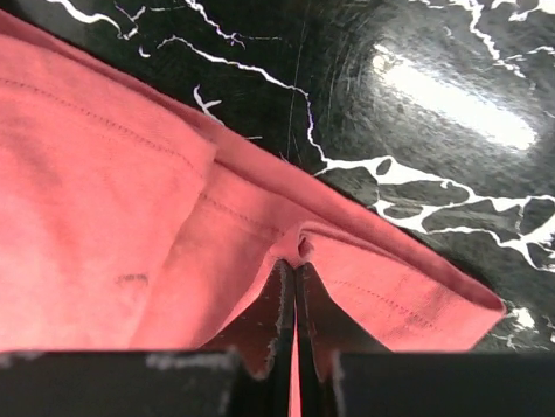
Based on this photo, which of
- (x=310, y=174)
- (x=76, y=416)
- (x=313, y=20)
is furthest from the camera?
(x=310, y=174)

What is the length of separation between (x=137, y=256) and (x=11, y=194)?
1.94 inches

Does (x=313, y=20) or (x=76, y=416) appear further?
(x=313, y=20)

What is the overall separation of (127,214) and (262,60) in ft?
0.245

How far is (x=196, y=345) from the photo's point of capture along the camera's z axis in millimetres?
194

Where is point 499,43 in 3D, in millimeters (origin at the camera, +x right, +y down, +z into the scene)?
(70, -52, 141)

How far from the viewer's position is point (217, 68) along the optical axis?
0.152 metres

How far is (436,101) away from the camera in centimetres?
15.1

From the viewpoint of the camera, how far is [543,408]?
31 millimetres

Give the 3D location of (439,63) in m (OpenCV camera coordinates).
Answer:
(0.052, -0.047, 0.145)

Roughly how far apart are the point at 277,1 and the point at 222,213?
2.95 inches

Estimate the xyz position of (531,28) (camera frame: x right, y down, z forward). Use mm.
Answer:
(79, -56, 138)

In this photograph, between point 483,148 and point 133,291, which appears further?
point 133,291

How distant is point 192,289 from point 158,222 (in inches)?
1.23

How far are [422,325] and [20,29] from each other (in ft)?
0.591

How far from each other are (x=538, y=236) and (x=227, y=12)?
140 mm

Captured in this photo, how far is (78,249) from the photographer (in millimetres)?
179

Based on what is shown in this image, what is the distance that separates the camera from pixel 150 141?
159 millimetres

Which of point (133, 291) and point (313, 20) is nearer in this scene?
point (313, 20)

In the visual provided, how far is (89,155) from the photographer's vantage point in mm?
163

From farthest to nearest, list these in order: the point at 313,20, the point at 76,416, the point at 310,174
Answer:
1. the point at 310,174
2. the point at 313,20
3. the point at 76,416

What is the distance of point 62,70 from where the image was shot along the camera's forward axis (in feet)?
0.497

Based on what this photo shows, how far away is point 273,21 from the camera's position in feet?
0.470
